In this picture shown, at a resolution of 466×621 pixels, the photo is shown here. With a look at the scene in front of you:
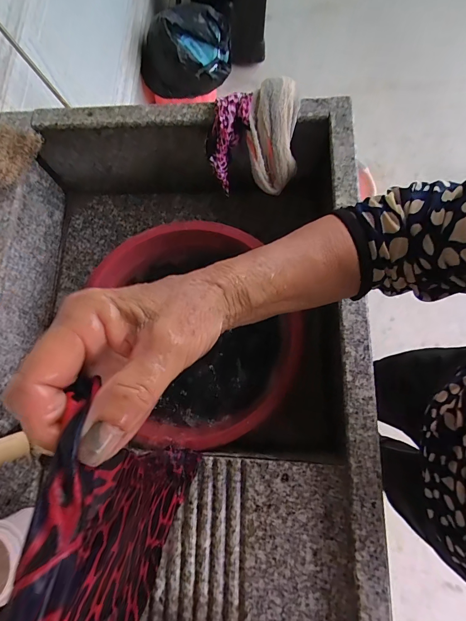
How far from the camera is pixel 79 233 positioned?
0.767m

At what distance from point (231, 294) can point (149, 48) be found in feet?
4.353

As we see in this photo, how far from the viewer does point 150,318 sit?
163 mm

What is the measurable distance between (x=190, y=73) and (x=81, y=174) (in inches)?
27.88

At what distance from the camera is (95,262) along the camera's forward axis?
0.749 metres

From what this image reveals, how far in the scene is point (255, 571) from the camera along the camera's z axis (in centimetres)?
43.9

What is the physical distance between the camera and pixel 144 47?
1209 millimetres

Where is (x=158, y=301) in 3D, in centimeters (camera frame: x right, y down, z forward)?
(-3.6, -0.4, 16.8)

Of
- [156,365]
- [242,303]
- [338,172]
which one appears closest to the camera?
[156,365]

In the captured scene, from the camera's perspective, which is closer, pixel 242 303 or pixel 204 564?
pixel 242 303

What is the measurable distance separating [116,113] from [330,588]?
739mm

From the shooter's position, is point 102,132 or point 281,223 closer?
point 102,132

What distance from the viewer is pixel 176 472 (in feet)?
1.586

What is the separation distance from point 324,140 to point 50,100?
532 mm

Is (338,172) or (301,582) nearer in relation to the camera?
(301,582)

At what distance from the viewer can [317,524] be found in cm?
43.8

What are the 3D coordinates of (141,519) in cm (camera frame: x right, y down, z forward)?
(-9.5, 21.8, 36.4)

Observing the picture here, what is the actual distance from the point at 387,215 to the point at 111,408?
23.5 cm

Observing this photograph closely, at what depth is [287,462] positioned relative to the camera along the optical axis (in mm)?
466

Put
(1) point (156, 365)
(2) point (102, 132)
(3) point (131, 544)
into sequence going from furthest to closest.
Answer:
1. (2) point (102, 132)
2. (3) point (131, 544)
3. (1) point (156, 365)

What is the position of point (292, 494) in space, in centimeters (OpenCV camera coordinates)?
(7.8, 23.8, 45.3)

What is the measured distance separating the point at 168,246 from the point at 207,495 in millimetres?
395

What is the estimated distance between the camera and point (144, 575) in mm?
331
